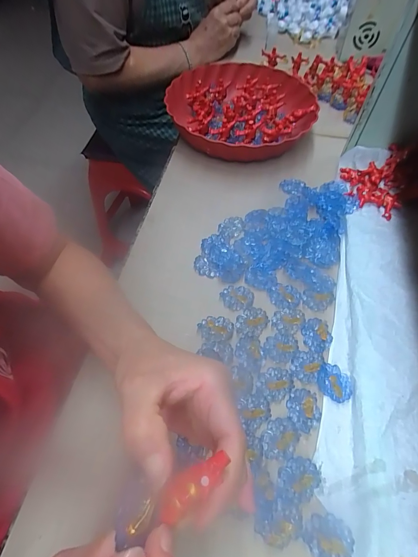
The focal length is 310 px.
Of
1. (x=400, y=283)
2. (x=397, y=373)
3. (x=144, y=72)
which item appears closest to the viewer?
(x=397, y=373)

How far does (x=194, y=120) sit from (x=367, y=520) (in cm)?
53.9

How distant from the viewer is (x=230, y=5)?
64.2cm

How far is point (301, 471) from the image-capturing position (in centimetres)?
27.4

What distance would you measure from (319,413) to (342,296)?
0.137 meters

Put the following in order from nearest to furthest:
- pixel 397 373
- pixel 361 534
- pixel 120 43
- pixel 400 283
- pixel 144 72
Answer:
1. pixel 361 534
2. pixel 397 373
3. pixel 400 283
4. pixel 120 43
5. pixel 144 72

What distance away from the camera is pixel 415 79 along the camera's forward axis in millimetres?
399

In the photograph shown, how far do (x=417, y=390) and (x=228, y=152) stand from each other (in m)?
0.379

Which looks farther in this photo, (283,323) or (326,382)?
(283,323)

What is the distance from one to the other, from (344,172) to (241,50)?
46.7cm

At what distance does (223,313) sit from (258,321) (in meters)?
0.041

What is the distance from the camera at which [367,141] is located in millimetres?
465

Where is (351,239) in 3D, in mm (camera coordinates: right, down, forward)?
(184, -51, 406)

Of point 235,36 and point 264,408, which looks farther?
point 235,36

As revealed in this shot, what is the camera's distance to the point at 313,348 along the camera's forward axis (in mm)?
335

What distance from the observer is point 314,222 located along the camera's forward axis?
16.52 inches

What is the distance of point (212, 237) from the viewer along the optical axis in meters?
0.414

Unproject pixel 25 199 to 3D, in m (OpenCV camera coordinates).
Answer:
(-0.164, -0.070, 0.280)

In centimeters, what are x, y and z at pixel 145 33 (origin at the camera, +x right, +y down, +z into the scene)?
(-12.2, -46.8, 60.0)

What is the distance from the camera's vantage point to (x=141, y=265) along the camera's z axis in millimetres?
400

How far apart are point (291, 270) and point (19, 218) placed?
287 mm

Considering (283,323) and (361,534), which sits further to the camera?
(283,323)

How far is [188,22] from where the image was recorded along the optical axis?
25.32 inches
